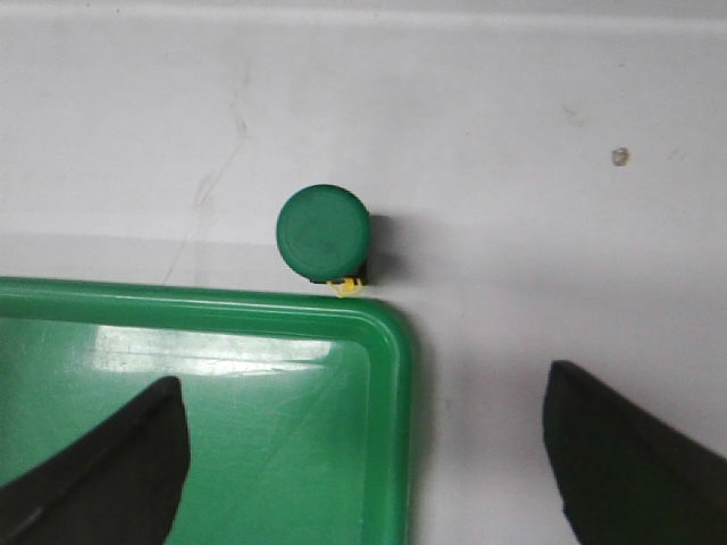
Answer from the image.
(1) How long would a straight line from the spot at [101, 317] to the spot at [39, 117] be? Measure in centimeters. Roughly is fine. Leave out the unit.
Solution: 12
(2) what depth is the spot at [101, 317] at
Measure in centimeters. Roughly is fine. Leave out the unit.
Solution: 29
(3) Tell me if the spot at [449, 360] is beyond 60 centimeters from the camera.
Solution: no
(4) which one is more distant the spot at [495, 125] or the spot at [306, 269]
Solution: spot at [495, 125]
(5) What is the distance between the camera and the spot at [39, 117]? Measure in centimeters. Roughly is fine. Leave out the unit.
Solution: 32
(6) Quick one: depth of the spot at [53, 76]? Measure in centimeters. Roughly is fine. Leave out the unit.
Solution: 32
(7) What's the distance from my viewpoint to the spot at [329, 76]? Measure in centimeters. Roughly is fine. Leave out the unit.
Solution: 31
(8) Measure the spot at [53, 76] to the spot at [495, 125], straight line. Measure in centimeters. Roughly is fine. Leave out the unit.
Solution: 25
